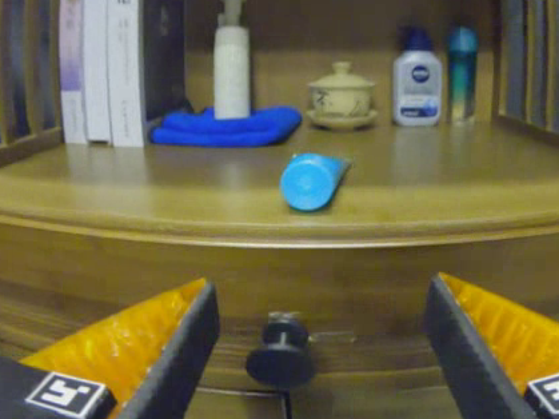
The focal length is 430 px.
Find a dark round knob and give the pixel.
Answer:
(282, 351)

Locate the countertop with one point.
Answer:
[98, 184]

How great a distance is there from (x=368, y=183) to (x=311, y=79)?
14.21 inches

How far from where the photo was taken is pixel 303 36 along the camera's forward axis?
1.959 feet

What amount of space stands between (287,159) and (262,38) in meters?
0.31

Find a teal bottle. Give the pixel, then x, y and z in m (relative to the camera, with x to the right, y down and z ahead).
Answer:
[460, 72], at (0.264, -0.220, 0.555)

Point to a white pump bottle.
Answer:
(231, 55)

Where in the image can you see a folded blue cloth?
(227,128)

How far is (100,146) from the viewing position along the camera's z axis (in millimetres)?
474

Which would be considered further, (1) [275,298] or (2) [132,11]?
(2) [132,11]

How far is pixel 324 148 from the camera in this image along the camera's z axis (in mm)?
450

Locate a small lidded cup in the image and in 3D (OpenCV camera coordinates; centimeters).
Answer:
[339, 96], at (8.2, -17.7, 56.8)

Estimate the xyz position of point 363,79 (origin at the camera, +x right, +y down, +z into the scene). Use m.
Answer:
(0.127, -0.224, 0.616)

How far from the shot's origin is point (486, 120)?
0.58 meters

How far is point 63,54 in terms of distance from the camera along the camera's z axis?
439mm

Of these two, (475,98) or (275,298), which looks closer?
(275,298)

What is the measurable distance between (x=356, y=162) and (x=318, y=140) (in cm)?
11.1

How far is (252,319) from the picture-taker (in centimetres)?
25.9

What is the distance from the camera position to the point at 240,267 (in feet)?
0.81

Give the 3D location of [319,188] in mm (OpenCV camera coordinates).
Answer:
(25, -14, 266)

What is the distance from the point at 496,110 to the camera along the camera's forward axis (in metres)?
0.52

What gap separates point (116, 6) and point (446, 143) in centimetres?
42.3

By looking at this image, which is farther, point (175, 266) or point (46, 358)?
point (175, 266)
